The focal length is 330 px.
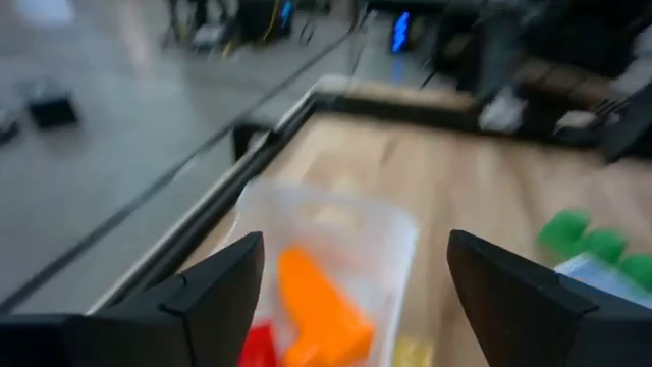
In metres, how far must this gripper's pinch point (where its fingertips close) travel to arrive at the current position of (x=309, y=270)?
0.15

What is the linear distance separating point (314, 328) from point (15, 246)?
1.87m

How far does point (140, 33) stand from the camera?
4246 mm

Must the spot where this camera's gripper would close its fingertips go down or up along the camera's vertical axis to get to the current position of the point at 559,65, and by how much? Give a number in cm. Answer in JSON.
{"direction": "up", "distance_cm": 10.3}

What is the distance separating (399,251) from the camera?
0.789ft

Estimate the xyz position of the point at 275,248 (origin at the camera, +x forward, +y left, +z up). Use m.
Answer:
(0.288, 0.046, -0.054)

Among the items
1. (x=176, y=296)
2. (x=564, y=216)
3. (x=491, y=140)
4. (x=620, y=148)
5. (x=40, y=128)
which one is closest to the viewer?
(x=176, y=296)

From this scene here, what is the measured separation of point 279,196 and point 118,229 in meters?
1.60

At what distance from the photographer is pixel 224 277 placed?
2.96 inches

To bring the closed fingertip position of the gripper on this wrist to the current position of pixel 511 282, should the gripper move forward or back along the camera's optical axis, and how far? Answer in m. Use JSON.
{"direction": "back", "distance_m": 0.035}

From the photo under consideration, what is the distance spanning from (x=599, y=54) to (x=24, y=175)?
8.404ft

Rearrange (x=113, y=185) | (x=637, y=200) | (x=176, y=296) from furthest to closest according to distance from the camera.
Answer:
(x=113, y=185)
(x=637, y=200)
(x=176, y=296)

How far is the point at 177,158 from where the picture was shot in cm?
204.9

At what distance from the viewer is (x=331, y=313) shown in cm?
22.2

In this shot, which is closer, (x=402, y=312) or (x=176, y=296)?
(x=176, y=296)

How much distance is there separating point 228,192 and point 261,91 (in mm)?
2754

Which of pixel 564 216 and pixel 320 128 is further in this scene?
pixel 320 128

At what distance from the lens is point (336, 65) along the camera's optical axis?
11.252 ft

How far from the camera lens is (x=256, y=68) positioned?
11.139 feet

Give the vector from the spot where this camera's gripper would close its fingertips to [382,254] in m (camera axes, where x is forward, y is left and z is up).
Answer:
(0.157, -0.033, -0.036)

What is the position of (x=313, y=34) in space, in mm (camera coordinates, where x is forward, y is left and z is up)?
(4223, 200, 1949)

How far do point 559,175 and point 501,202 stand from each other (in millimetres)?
116

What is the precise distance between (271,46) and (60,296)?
11.193 feet

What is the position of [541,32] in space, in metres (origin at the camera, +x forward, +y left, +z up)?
(0.232, -0.151, 0.109)

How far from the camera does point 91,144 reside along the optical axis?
2.17 meters

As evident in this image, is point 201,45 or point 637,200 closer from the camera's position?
point 637,200

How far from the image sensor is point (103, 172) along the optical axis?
191.8 cm
